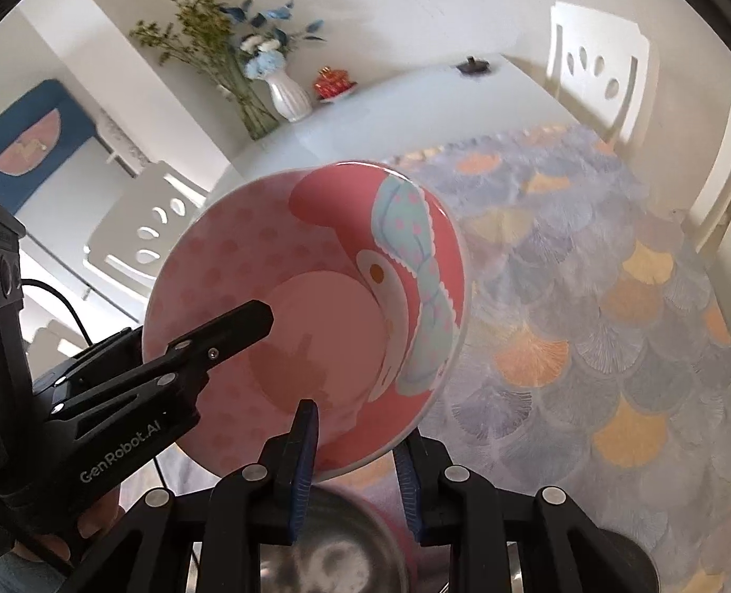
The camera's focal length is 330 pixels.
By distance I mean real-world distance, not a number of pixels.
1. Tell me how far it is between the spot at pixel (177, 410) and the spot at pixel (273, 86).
0.865m
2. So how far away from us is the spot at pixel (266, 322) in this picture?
0.145m
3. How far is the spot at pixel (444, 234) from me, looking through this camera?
0.109m
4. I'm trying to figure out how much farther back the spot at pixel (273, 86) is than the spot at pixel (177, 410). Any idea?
0.613m
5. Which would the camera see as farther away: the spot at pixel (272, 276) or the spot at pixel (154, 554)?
the spot at pixel (272, 276)
